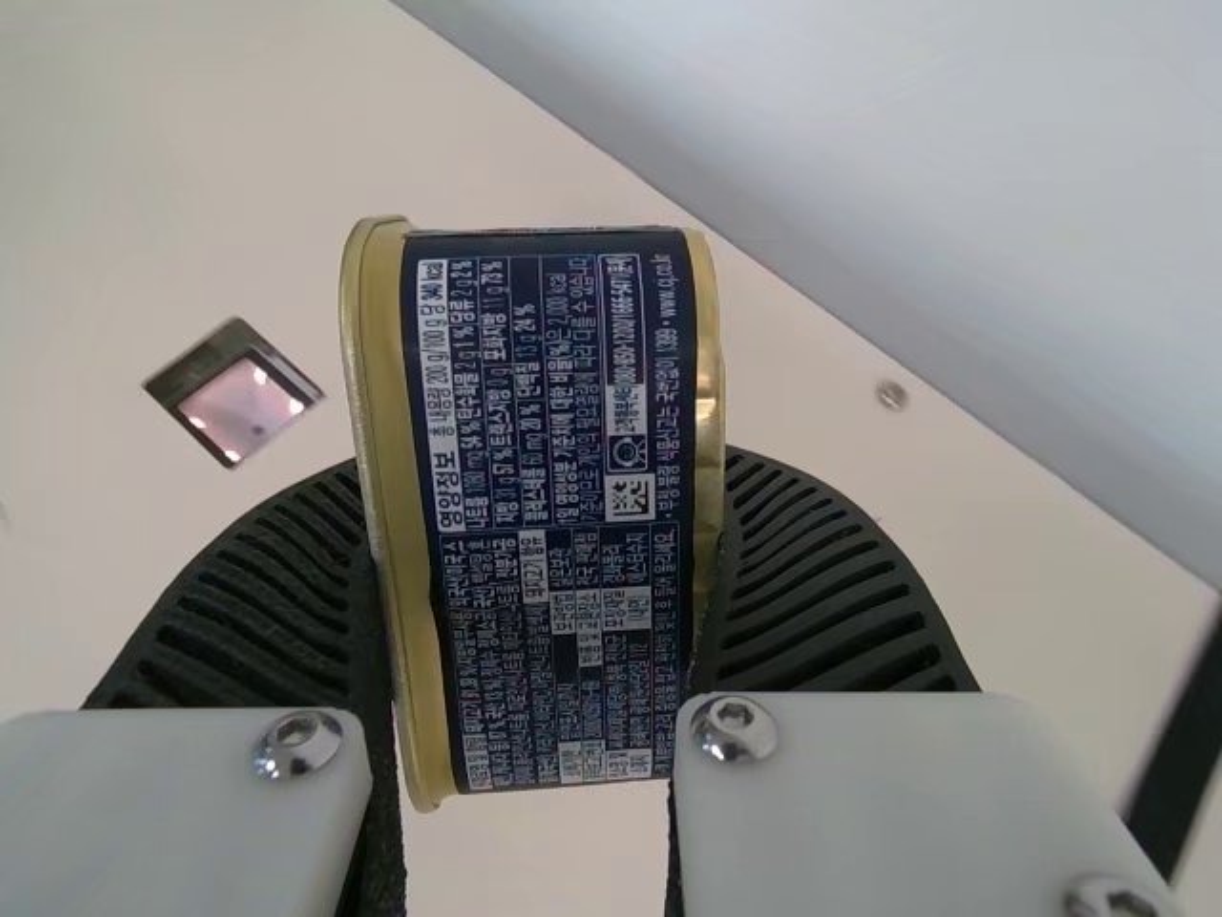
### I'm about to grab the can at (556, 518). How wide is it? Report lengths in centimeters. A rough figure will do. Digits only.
5

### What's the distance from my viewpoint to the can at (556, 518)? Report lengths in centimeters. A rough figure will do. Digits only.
10

